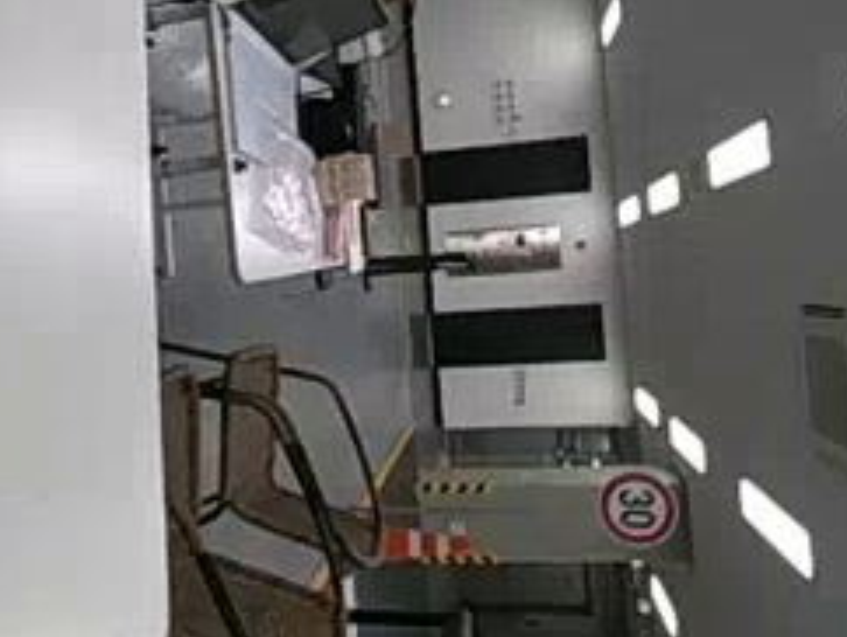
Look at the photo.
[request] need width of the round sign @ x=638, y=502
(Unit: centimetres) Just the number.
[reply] 42.3
